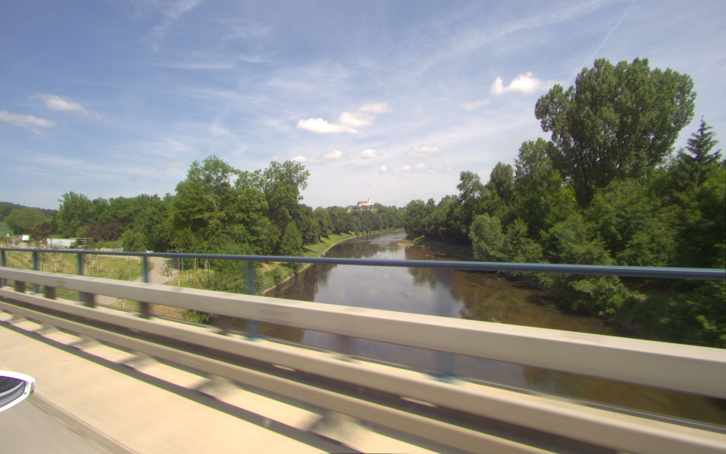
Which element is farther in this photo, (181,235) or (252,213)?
(252,213)

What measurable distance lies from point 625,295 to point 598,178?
3015 cm

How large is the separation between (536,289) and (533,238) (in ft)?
40.2

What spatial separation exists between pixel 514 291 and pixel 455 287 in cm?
6990

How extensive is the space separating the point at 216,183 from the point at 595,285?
64.0 metres

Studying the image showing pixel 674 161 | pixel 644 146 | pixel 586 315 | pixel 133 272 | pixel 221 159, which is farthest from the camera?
pixel 221 159

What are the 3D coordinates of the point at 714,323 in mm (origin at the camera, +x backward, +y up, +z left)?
(-24713, -5714, -23334)

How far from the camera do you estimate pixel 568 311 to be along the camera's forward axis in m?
50.7

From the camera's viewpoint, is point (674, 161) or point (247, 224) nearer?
point (674, 161)

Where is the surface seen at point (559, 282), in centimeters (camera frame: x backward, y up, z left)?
(-4632, -587, -2442)

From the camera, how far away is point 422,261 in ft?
10.4

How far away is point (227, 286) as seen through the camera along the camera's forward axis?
4531 centimetres

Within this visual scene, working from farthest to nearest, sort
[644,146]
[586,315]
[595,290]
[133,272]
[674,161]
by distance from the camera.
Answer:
[133,272] → [644,146] → [674,161] → [586,315] → [595,290]

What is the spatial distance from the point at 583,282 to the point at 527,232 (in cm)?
3112

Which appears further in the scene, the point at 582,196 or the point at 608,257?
the point at 582,196

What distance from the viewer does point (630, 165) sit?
58.6 metres

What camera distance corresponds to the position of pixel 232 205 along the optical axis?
71522 millimetres

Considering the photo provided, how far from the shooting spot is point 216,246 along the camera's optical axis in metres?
64.1

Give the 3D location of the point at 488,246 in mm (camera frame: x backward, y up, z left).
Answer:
(-76886, -2527, -25860)

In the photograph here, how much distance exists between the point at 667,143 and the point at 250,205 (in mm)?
73436

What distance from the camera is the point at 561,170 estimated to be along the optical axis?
69.4m

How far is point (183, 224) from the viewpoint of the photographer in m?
67.0

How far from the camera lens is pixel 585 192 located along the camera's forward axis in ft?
225
